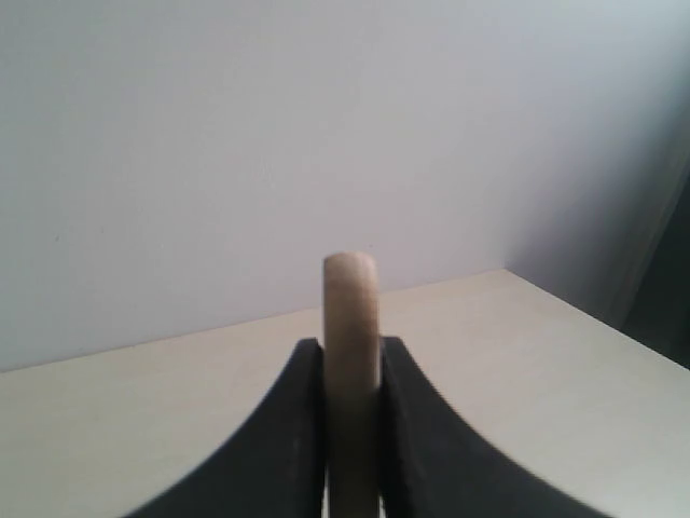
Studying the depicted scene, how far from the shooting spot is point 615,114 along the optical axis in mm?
929

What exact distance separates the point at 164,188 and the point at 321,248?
0.214m

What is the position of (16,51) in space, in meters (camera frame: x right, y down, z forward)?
(-0.228, -0.128, 0.374)

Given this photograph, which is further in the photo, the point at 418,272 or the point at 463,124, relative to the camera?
the point at 418,272

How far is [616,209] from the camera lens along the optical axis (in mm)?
1106

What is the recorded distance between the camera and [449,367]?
1.986 feet

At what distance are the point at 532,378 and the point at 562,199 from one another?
434 mm

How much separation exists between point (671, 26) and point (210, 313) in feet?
2.942

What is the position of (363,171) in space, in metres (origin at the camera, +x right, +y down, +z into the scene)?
(0.024, -0.075, 0.625)

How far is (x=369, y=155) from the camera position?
0.621 m

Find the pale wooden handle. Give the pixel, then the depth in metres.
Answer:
(353,313), 0.093 metres

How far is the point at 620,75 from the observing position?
0.883m

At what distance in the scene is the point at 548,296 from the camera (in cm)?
86.0

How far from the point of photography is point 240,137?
509mm

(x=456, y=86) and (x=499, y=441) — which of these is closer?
(x=499, y=441)

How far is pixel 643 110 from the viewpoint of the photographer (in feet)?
3.236

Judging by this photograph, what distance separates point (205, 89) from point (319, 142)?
0.465ft

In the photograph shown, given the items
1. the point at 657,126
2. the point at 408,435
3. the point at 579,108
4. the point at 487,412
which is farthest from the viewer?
the point at 657,126
